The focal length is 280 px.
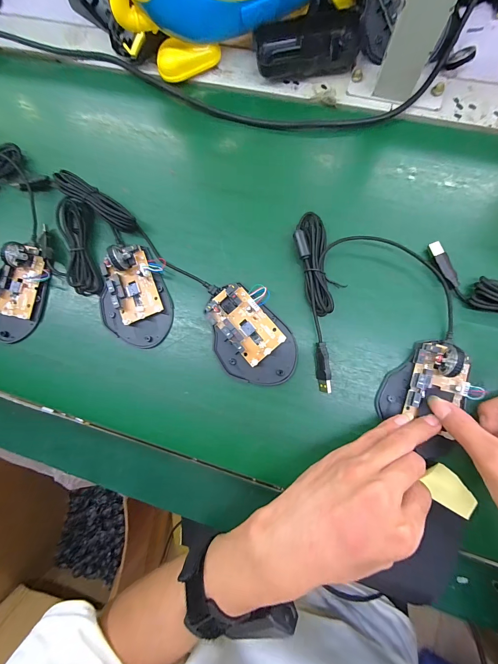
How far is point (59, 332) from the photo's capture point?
12.09 inches

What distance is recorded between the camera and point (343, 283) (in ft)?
0.911

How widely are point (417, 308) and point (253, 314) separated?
0.525ft

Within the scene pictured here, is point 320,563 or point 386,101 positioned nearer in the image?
point 320,563

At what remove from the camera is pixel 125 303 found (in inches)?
11.58

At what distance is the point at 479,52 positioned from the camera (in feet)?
0.990

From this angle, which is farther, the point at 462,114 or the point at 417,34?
the point at 462,114

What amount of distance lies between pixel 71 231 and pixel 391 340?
348mm

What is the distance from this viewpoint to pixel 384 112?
30.2 centimetres

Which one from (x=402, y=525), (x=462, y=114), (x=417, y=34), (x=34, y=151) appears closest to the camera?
(x=402, y=525)

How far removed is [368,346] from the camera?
10.75 inches

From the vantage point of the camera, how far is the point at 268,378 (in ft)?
0.915

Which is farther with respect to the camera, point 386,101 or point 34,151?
point 34,151

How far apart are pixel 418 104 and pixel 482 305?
0.220 metres

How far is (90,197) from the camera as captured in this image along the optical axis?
290mm

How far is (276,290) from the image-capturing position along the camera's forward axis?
29.3 cm

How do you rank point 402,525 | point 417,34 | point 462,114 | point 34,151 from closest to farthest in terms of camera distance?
1. point 402,525
2. point 417,34
3. point 462,114
4. point 34,151

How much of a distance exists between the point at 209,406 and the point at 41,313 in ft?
0.699

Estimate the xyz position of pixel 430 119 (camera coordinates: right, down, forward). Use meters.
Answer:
(0.190, -0.223, 0.296)

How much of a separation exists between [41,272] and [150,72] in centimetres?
26.6

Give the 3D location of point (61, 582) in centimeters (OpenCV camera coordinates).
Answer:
(-62.0, 82.9, 93.3)

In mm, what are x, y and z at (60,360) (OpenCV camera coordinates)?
(-205, 31, 307)

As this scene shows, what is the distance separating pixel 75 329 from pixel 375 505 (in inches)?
12.40
